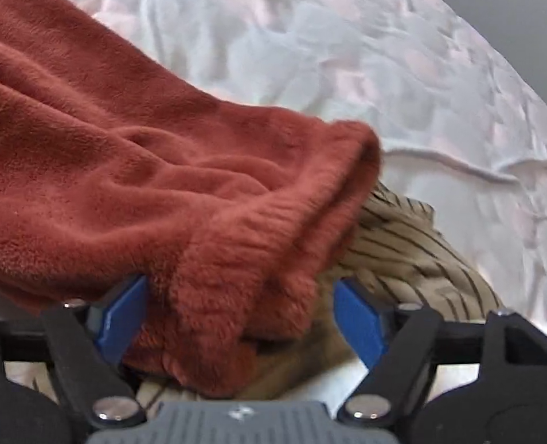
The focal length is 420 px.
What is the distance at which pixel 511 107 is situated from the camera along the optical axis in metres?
0.704

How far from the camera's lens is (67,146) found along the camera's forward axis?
0.191m

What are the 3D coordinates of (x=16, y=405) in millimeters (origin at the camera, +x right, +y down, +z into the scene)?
(-38, 29, 53)

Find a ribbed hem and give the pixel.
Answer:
(250, 254)

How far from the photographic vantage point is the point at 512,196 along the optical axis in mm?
531

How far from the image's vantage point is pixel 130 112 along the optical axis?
284 millimetres

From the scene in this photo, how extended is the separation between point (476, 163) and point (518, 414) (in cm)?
52.4

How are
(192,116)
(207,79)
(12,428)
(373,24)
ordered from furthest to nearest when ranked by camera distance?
(373,24) > (207,79) > (192,116) > (12,428)

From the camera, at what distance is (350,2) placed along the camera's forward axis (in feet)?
1.907

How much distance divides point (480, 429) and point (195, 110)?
0.273 meters

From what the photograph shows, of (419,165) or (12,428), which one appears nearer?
(12,428)

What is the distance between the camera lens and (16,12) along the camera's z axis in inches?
10.57

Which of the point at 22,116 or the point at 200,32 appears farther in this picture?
the point at 200,32

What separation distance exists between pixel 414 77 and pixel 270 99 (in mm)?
274

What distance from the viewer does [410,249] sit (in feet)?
0.785

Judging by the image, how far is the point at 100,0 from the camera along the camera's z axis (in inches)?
13.87

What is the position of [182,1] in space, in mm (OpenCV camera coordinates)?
(-93, -228, 400)

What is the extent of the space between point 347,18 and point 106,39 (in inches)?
14.76

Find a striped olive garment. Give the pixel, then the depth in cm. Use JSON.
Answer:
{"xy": [411, 254], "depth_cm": 23.5}
